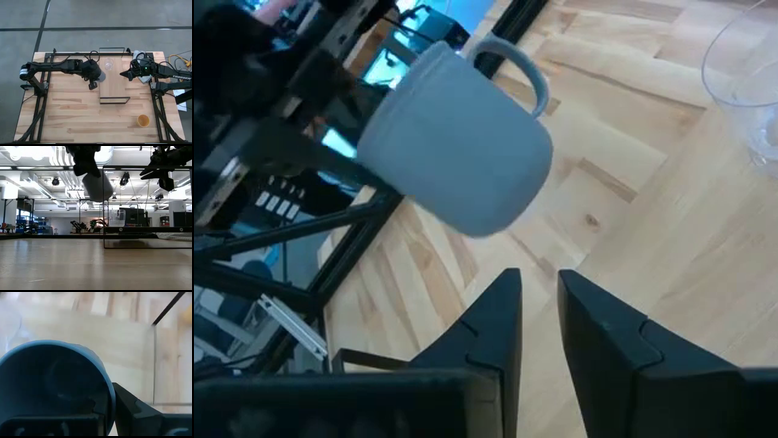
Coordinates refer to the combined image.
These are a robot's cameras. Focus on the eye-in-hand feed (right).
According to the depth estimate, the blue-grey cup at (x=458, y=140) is 20.4 centimetres from the camera.
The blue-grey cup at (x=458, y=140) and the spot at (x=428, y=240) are 40.8 centimetres apart.
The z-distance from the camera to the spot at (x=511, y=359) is 6.5 centimetres.
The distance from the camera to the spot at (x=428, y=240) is 60.0 centimetres.
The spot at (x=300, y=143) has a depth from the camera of 21.8 centimetres.
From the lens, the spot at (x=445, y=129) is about 20.3 centimetres away.
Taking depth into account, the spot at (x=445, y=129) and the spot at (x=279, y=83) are 9.6 centimetres apart.
